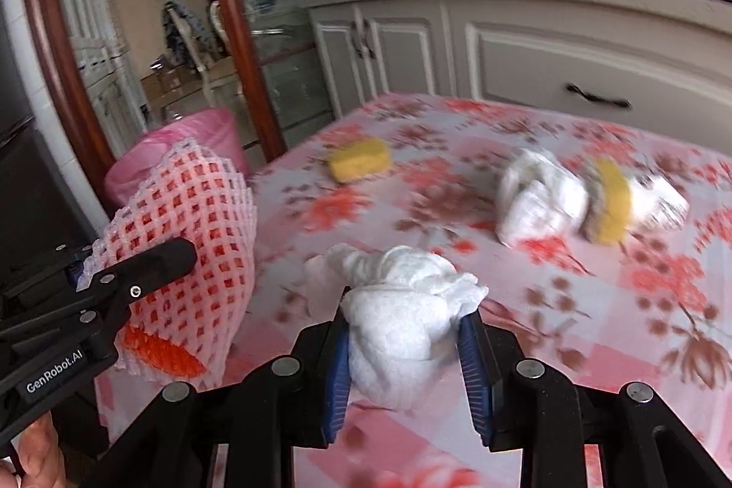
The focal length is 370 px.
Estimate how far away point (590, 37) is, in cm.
50.0
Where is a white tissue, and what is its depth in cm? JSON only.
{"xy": [543, 199], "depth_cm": 26.4}
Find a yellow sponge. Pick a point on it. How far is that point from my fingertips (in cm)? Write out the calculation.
Where the fingertips would meet: pixel (409, 310), depth ≈ 12.9 cm
Yellow sponge: pixel (368, 156), depth ≈ 40.1 cm
Ahead = object depth − fingertip depth = 40.1 − 12.9 = 27.2 cm
Right of the fingertips ≈ -4.4 cm
Down from the fingertips ≈ -9.5 cm
Straight-line distance = √(ahead² + right² + down²) = √(27.2² + (-4.4)² + (-9.5)²) = 29.1 cm
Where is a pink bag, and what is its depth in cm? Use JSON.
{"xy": [124, 185], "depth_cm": 38.1}
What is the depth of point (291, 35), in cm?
140.6
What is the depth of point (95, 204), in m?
1.008
